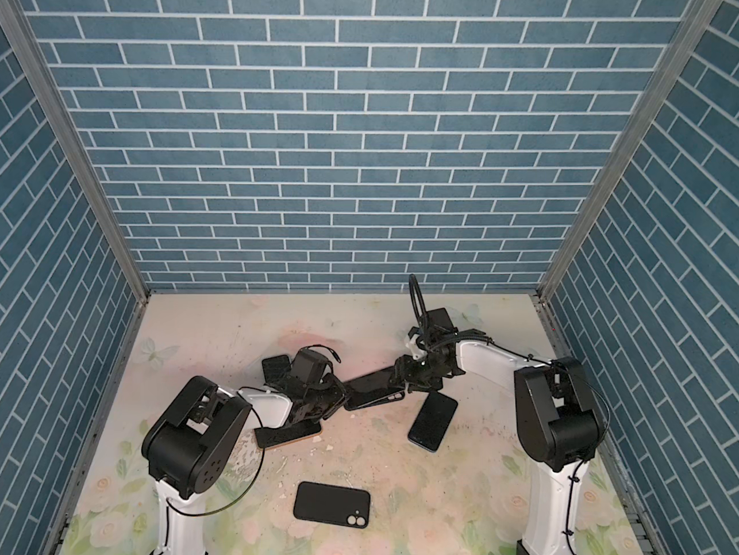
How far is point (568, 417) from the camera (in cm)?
56.6
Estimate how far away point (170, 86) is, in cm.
83.7
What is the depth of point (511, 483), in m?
0.89
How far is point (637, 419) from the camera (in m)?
0.91
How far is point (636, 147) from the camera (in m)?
0.91
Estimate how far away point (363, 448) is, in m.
0.93
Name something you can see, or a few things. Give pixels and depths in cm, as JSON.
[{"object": "black phone case", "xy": [316, 501], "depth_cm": 85.4}, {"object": "blue-edged black phone", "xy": [427, 432], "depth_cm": 96.7}]
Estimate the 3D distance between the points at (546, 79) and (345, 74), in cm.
39.9
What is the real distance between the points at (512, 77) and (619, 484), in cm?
87.0
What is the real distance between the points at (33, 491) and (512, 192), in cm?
121.6
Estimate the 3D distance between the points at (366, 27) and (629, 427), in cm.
98.0
